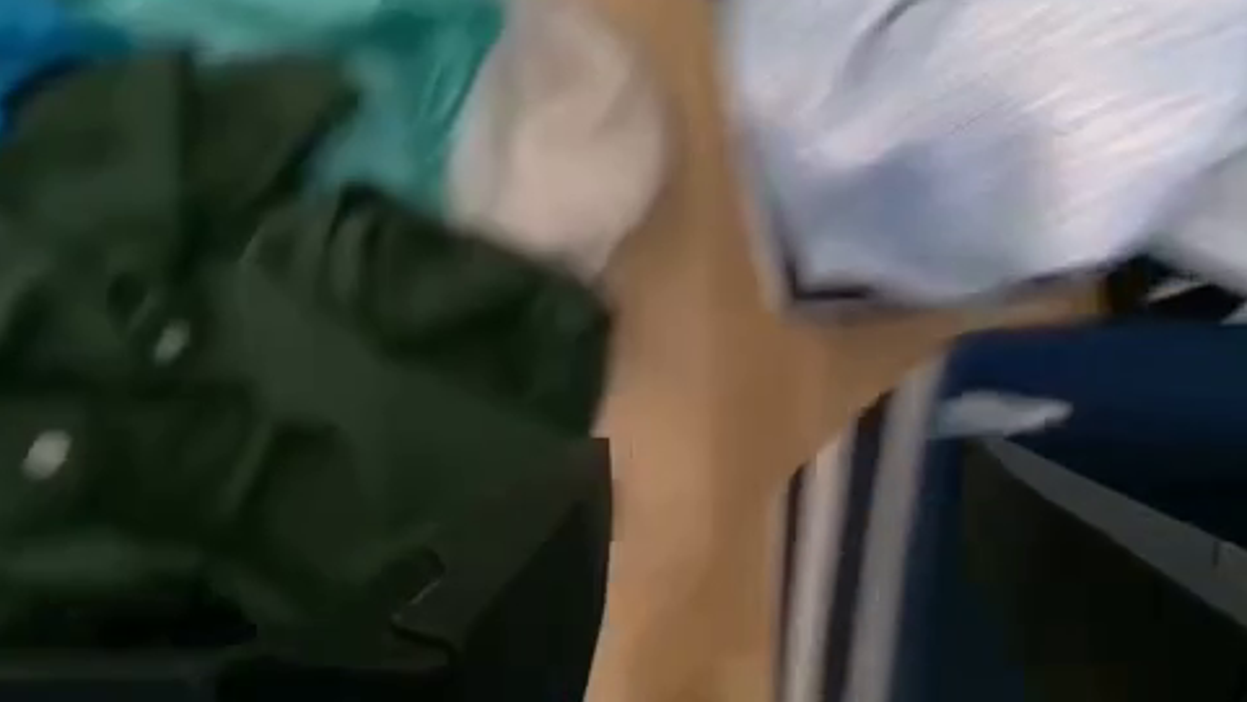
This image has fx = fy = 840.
Is the breadth of the white garment at (x=561, y=138) smaller than 5.9 centimeters? Yes or no? -> no
Check which of the white garment at (x=561, y=138) and the cloth at (x=232, y=379) is farther from the camera. -> the white garment
How far does the cloth at (x=232, y=379) sit from the white garment at (x=561, y=138), in centimetres? -> approx. 18.8 centimeters
